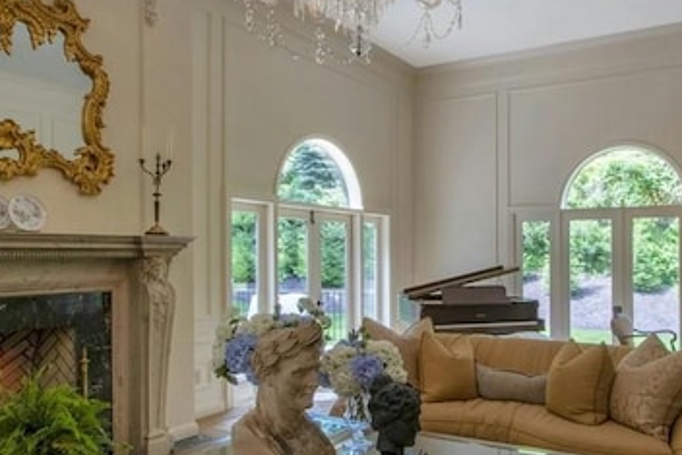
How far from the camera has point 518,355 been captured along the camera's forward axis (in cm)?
344

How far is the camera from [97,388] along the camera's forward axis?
3757 mm

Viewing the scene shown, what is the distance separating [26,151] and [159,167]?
80 cm

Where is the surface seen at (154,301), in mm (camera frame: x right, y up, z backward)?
(-1170, -488, -3853)

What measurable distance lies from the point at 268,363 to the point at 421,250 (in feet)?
19.3

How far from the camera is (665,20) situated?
569 centimetres

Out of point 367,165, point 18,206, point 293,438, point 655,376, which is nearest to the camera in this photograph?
point 293,438

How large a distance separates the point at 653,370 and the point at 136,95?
3620 millimetres

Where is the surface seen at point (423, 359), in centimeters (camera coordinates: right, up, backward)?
(53, -83, -347)

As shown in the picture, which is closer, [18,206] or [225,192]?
[18,206]

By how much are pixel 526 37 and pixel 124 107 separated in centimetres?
447

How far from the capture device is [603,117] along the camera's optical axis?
6.30 m

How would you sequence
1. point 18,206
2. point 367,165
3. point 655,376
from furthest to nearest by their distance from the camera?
1. point 367,165
2. point 18,206
3. point 655,376

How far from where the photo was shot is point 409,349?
3.54 m

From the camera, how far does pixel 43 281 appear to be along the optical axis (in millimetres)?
3507

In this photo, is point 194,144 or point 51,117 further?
point 194,144

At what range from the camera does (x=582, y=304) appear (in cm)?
640

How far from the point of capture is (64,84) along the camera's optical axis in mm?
3727

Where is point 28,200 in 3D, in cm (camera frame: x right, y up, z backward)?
(-171, 14, -350)

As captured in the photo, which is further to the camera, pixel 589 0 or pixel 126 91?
pixel 589 0

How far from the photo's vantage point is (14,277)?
11.1 ft

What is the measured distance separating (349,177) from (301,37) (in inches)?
63.2

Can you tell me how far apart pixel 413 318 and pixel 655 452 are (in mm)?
3374
